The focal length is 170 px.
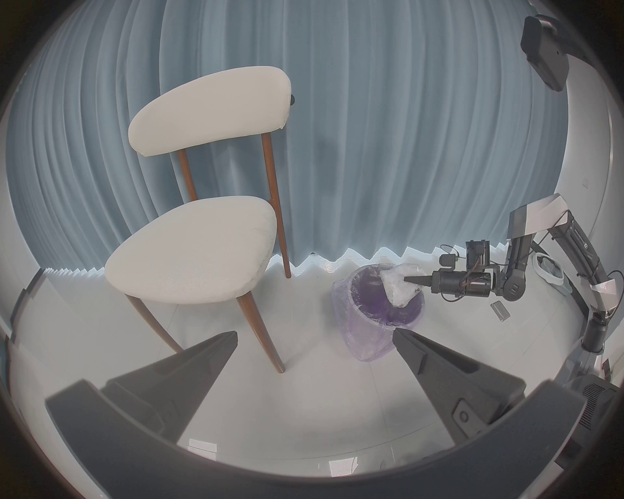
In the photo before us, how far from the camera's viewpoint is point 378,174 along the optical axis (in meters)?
0.669

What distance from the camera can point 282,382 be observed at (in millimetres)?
494

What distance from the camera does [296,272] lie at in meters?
0.883

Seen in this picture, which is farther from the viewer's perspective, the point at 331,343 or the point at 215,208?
the point at 331,343

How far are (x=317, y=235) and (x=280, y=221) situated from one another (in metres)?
0.249

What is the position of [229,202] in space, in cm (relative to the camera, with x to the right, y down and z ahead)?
(-24.2, -13.9, 45.1)

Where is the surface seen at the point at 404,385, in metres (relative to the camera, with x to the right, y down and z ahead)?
(0.318, 0.468, 0.442)

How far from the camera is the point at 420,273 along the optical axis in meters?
0.442

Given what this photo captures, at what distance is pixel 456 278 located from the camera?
33.6cm

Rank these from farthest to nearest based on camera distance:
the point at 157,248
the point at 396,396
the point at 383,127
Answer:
the point at 383,127, the point at 396,396, the point at 157,248

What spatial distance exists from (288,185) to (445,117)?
693 mm

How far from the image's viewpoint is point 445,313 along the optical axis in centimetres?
63.2

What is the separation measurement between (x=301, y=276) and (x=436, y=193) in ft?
2.622

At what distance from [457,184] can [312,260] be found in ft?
2.818

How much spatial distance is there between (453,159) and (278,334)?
1.088 meters

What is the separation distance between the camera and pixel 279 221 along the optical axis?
0.603 meters

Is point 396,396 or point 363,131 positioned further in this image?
point 363,131

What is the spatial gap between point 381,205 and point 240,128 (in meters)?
0.636

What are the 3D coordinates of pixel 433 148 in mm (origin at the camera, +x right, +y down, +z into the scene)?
(502, -423, 539)

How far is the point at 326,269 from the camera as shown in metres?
0.895

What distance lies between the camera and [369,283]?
539 mm

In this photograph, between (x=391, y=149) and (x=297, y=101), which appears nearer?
(x=297, y=101)

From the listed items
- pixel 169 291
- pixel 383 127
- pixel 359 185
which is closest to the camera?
pixel 169 291
